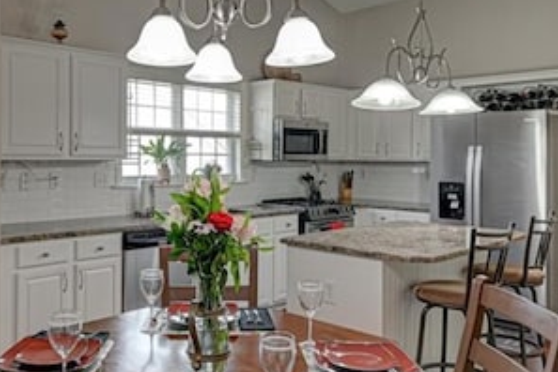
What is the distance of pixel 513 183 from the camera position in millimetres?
5255

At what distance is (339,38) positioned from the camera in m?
7.18

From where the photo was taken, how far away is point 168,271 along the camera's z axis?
102 inches

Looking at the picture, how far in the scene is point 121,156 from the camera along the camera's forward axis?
4483 mm

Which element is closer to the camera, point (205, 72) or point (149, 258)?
point (205, 72)

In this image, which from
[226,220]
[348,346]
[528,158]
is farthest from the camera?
[528,158]

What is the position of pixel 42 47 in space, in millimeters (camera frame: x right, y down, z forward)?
(-1568, -914, 3900)

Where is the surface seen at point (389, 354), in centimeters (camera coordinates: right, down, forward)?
(30, 48, 178)

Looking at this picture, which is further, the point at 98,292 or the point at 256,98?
the point at 256,98

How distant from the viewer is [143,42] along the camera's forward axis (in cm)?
200

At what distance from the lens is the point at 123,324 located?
2.04 metres

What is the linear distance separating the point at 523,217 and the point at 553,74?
135 centimetres

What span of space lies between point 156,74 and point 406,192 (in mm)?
3110

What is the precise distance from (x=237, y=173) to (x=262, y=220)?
763 millimetres

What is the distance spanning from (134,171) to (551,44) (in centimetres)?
383

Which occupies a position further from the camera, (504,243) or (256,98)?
(256,98)

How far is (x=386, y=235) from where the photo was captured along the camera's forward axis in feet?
12.1

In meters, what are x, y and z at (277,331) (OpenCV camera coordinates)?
(-0.01, 0.48, 2.03)

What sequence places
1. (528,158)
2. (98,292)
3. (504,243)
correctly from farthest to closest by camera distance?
(528,158)
(98,292)
(504,243)

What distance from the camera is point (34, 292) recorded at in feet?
11.7

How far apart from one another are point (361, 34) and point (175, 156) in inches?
114

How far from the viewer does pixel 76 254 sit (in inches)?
150

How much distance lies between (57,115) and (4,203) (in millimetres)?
741
